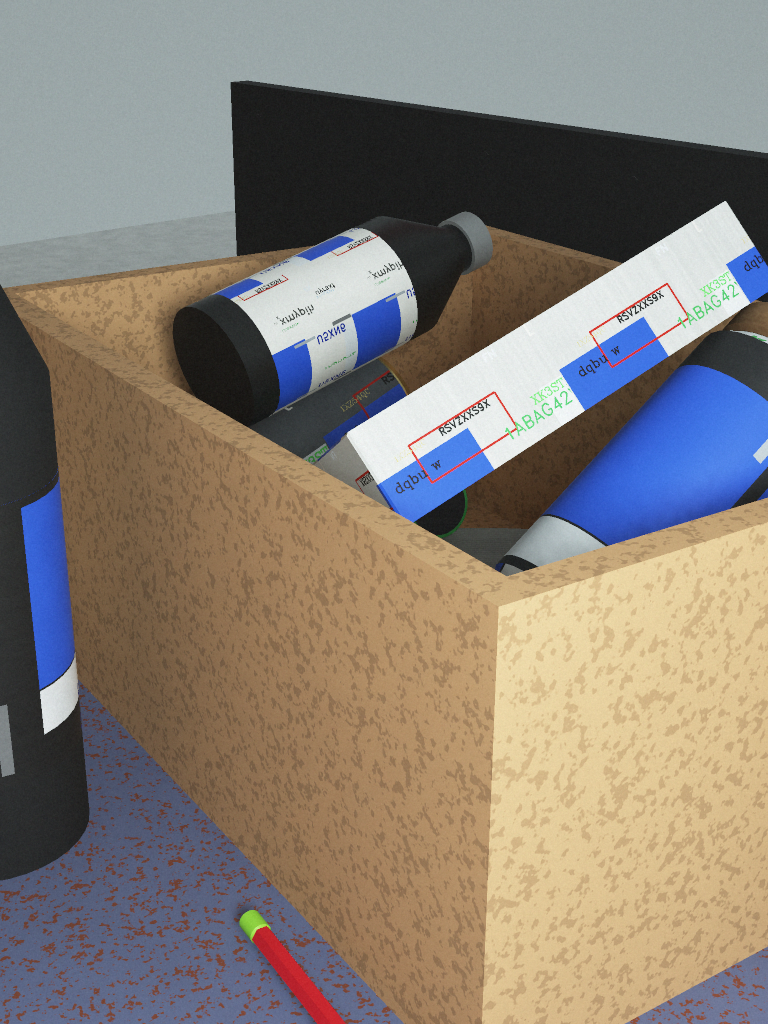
### The bottle at (323,312) closer than the box at (551,368)? Return a boolean.
False

### How much more distant from the viewpoint is the point at (575,465) than the point at (609,957)? Roughly is fine.
333 mm

### Quick check: how far is the point at (139,1014) from the bottle at (323,312)? Roughly is fine.
325 mm

### How long would a straight line from the box at (551,368) to the point at (488,911) be? Roughly is fine.
186 mm

### At what distance from the camera does the point at (488,911) appear? Roughly is fine.
406 mm

